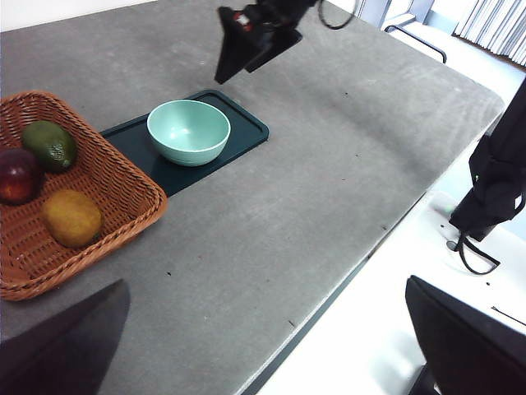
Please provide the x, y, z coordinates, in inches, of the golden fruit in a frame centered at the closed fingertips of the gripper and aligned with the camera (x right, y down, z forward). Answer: -8.7, -0.3, 11.7
